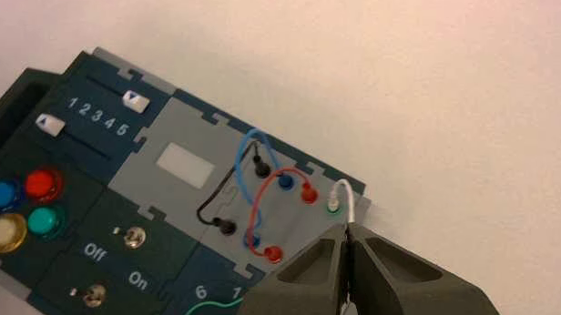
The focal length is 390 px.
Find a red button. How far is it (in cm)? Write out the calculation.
Position in the image: (44, 184)
Edges: (43, 167), (43, 202)
Size in pixels = 202 - 167 = 35 px
Physical size ~ 3.0 cm
Depth = focal length * physical size / size in pixels = 390 * 3.0 / 35 = 33.4 cm
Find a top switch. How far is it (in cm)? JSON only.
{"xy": [135, 101], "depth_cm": 34.0}
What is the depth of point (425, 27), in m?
0.461
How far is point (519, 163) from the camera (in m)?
0.410
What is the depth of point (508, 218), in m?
0.393
